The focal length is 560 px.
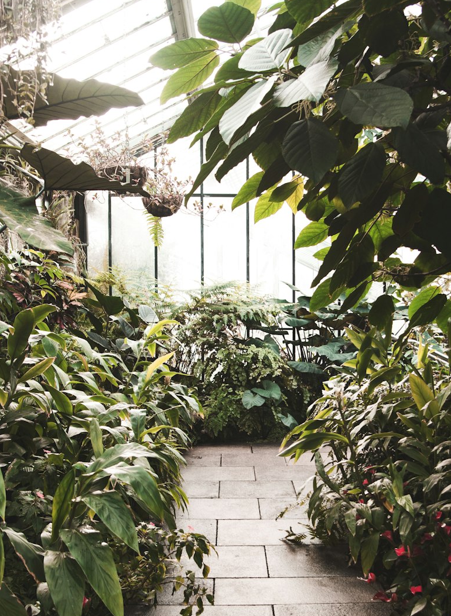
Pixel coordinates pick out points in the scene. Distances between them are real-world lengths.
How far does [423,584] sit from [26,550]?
1.35 m

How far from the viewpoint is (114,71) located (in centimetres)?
484

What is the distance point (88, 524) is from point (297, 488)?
2312mm

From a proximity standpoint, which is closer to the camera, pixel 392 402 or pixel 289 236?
pixel 392 402

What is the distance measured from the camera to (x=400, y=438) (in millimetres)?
2332

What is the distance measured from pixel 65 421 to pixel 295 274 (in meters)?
5.49

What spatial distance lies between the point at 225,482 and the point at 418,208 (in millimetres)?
3570

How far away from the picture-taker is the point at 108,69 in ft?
15.5

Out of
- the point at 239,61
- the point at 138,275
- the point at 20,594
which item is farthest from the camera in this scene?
the point at 138,275

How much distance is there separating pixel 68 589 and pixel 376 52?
125 cm

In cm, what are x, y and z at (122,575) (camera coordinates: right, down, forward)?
(-38, 99, 212)

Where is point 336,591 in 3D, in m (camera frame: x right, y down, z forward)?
(0.45, 1.14, 2.29)

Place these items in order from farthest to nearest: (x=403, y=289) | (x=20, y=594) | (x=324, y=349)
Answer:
(x=324, y=349) → (x=20, y=594) → (x=403, y=289)

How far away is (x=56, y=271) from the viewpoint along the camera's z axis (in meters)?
3.93

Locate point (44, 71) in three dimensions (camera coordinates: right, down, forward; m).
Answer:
(-0.79, -1.04, 2.45)

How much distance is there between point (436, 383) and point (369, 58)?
2351 mm

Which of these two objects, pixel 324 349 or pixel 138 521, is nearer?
pixel 138 521

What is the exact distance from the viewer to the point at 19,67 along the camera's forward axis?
8.57ft

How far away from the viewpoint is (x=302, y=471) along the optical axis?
4.20m

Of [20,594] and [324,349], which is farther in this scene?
[324,349]

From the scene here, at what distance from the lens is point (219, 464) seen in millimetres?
4484

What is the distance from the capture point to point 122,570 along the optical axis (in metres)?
2.04

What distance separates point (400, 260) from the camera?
3.17ft
